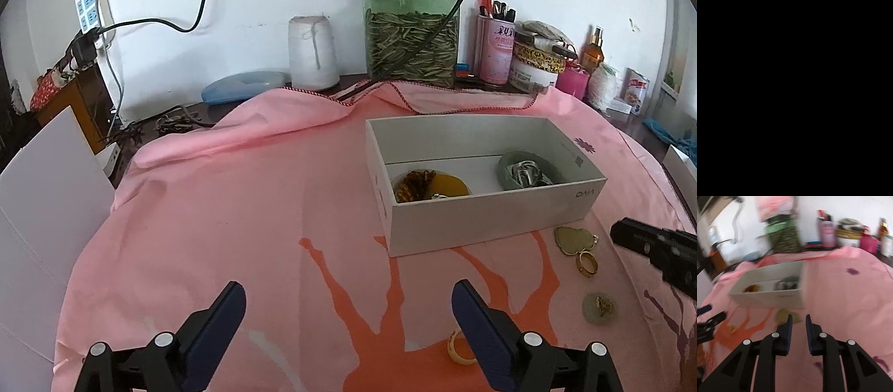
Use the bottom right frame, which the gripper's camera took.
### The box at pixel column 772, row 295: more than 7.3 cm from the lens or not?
yes

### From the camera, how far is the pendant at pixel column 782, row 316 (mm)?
~163 mm

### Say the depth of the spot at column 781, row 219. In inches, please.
~9.2 in

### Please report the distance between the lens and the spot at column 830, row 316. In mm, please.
~139 mm

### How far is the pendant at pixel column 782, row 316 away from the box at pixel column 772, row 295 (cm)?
~4.3 cm

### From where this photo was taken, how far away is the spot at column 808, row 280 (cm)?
~21.2 cm

